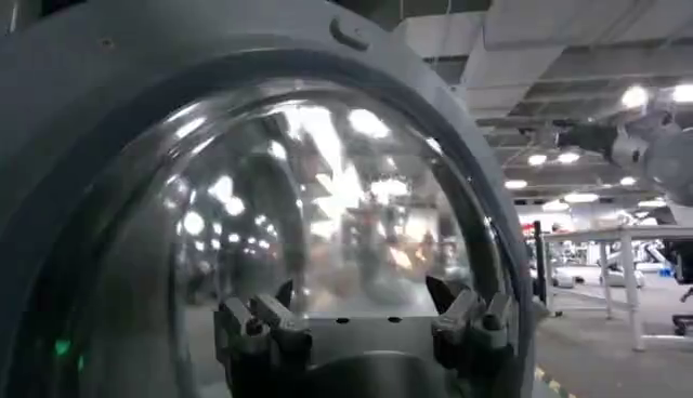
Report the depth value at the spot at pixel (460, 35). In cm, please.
about 536.5 centimeters
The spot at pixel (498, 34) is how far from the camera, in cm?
about 488.8 centimeters
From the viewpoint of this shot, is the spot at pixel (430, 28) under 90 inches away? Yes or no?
no
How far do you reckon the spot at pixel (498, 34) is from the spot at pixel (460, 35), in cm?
about 63.9 centimeters
